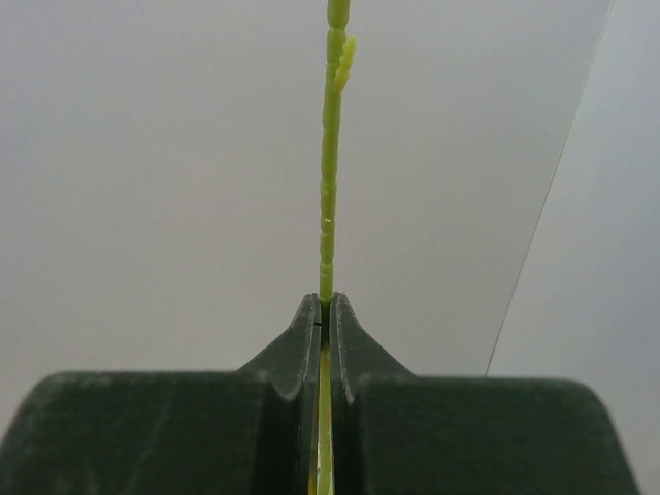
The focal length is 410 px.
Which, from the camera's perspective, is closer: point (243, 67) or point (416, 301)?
point (243, 67)

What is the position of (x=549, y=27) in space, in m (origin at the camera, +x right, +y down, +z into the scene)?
(0.243, -0.250, 0.445)

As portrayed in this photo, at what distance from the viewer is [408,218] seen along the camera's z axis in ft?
1.682

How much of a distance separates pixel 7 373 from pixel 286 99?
1.640 ft

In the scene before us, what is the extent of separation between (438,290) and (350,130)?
24.8 centimetres

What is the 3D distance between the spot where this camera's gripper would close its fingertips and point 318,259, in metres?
0.369

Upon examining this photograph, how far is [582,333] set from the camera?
0.448 m

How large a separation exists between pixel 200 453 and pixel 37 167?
519 millimetres

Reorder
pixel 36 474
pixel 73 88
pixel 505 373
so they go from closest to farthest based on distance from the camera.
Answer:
pixel 36 474 < pixel 73 88 < pixel 505 373

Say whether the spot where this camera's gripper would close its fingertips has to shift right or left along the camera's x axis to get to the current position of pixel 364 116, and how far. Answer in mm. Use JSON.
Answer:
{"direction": "right", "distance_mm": 40}

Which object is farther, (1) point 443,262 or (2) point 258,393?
(1) point 443,262

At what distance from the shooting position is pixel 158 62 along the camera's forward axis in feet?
1.349

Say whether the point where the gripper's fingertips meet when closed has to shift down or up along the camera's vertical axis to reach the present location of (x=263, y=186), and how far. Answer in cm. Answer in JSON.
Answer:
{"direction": "up", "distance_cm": 9.6}

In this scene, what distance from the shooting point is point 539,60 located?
0.458m

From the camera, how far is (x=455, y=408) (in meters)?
0.032

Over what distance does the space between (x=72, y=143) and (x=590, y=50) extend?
586 mm

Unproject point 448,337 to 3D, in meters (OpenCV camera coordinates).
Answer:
(0.171, 0.125, 0.589)

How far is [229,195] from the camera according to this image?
473mm

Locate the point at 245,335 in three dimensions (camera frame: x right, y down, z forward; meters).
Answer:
(-0.114, 0.113, 0.548)

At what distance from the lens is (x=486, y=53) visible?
44.9 cm

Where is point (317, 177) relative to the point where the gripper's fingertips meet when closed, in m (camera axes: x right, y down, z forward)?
(-0.014, -0.106, 0.328)

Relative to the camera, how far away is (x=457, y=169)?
497 millimetres

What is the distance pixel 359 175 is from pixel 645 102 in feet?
0.974

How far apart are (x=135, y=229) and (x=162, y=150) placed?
10.1 centimetres

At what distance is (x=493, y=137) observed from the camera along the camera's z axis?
48.7 cm

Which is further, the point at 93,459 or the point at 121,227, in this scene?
the point at 121,227

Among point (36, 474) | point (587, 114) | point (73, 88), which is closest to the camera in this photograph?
point (36, 474)
